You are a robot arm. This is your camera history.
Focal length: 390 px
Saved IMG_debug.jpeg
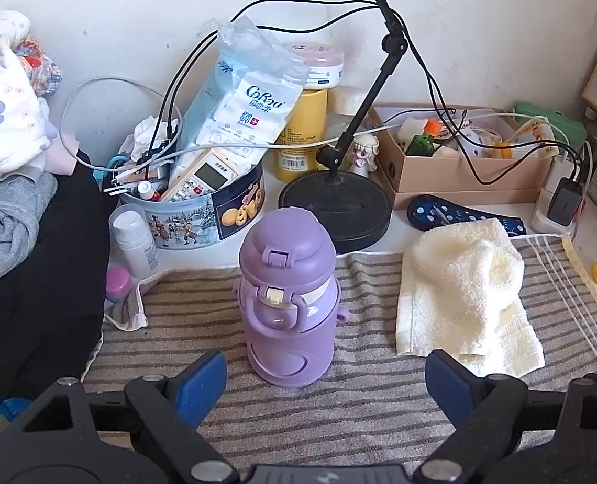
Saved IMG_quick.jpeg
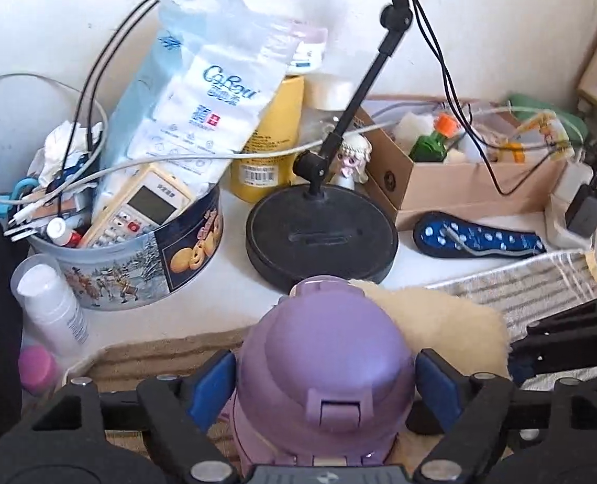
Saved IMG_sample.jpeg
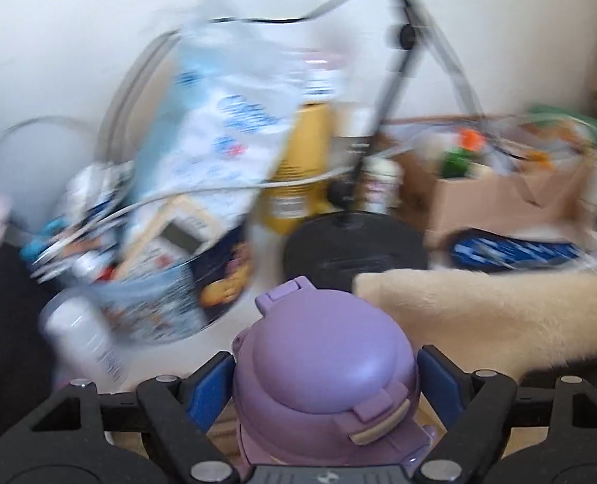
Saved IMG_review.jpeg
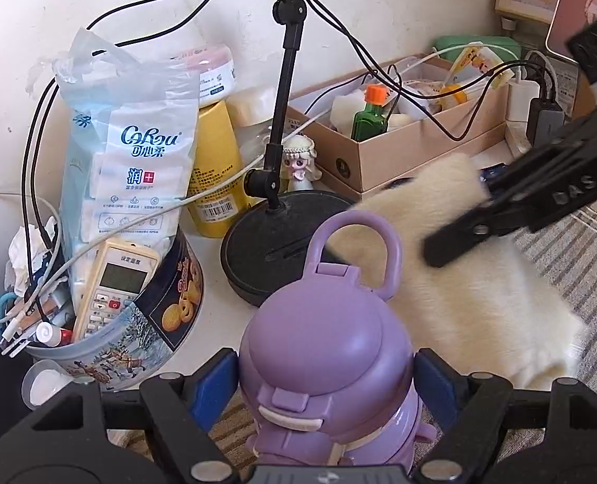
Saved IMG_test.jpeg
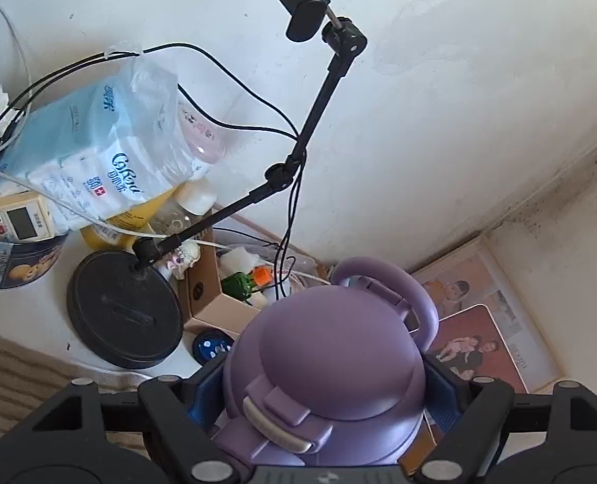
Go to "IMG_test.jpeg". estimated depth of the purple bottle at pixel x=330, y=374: 10 centimeters
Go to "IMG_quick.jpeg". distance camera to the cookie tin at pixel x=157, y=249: 33 centimeters
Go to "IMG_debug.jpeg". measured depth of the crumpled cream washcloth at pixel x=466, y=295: 39 centimeters
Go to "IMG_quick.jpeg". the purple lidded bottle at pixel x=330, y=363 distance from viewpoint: 12 centimeters
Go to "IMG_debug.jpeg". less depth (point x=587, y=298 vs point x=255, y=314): Point x=255, y=314
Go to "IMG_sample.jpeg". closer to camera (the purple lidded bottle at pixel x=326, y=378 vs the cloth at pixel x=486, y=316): The purple lidded bottle
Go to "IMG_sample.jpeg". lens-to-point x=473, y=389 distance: 10 centimeters
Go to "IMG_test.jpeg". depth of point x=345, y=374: 10 centimeters
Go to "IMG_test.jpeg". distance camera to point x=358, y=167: 64 centimeters
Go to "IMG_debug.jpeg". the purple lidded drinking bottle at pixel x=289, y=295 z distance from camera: 28 centimeters
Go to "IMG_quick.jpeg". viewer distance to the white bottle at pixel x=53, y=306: 27 centimeters
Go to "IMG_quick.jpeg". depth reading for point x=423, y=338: 16 centimeters
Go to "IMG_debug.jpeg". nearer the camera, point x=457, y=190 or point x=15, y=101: Point x=15, y=101
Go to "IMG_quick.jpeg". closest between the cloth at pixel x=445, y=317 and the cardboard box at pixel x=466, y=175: The cloth
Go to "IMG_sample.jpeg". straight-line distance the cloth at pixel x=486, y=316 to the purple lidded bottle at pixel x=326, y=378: 9 centimeters
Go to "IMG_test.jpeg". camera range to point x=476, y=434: 7 centimeters
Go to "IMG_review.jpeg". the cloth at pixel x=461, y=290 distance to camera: 20 centimeters
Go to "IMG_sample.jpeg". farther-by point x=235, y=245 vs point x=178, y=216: 6 centimeters
